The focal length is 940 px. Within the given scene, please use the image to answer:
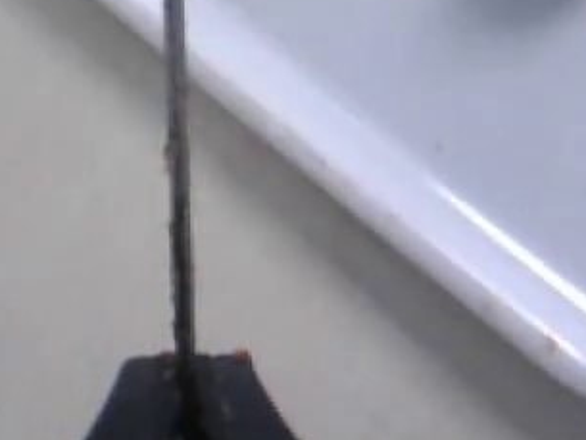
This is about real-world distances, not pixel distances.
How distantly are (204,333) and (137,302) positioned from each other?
0.065 feet

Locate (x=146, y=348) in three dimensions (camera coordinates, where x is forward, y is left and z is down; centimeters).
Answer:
(23.5, 3.6, 3.2)

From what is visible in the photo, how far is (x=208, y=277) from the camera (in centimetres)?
23.4

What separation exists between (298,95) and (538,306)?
73 mm

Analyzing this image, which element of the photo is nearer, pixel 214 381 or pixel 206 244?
pixel 214 381

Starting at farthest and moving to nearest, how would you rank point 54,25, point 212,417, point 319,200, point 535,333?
1. point 54,25
2. point 319,200
3. point 535,333
4. point 212,417

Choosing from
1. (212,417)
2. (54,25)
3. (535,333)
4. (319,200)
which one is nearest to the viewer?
(212,417)

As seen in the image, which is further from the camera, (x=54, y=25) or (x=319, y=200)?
(x=54, y=25)

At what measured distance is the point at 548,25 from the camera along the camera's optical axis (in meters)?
0.221

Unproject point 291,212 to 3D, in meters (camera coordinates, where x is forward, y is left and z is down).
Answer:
(0.231, 0.001, -0.002)

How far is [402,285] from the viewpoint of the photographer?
8.74 inches

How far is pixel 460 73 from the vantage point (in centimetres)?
22.5

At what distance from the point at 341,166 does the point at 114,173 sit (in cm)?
6.2

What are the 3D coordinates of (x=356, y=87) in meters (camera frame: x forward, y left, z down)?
(0.230, -0.015, -0.032)

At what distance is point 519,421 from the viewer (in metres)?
0.212

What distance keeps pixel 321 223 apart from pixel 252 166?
2.3cm

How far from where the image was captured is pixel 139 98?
9.67 inches

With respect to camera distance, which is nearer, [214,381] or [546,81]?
[214,381]

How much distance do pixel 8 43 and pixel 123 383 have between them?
177mm

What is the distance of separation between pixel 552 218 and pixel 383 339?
4.5 cm

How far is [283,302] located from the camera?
0.228 m

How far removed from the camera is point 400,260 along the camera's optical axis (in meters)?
0.223

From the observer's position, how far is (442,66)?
226 millimetres
